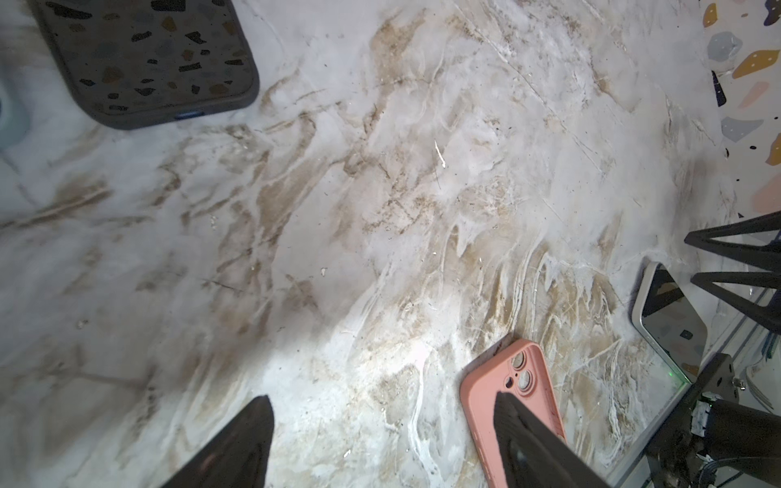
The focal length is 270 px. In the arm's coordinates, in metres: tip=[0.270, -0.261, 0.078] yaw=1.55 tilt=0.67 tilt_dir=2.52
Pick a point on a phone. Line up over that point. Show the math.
Phone: at (155, 62)
Spot straight below the gripper: (332, 360)
Gap right in the picture ≈ -0.083 m
Gap up in the picture ≈ 0.134 m
Picture right, in the arm's axes = (cos(yaw), sin(yaw)) = (cos(1.55), sin(1.55)) = (0.021, 1.000)
Picture up, in the arm's axes = (-sin(yaw), cos(yaw)) = (-1.000, 0.021)
Move = gap right × picture right + gap up × picture up = -0.083 × (0.021, 1.000) + 0.134 × (-1.000, 0.021) = (-0.136, -0.080) m
Target = tip + move = (0.270, -0.261) + (-0.136, -0.080) = (0.134, -0.341) m
Length of the move = √((-0.136)² + (-0.080)²) = 0.158 m
Lined up already (within 0.02 m)? 0.158 ≥ 0.02, so no
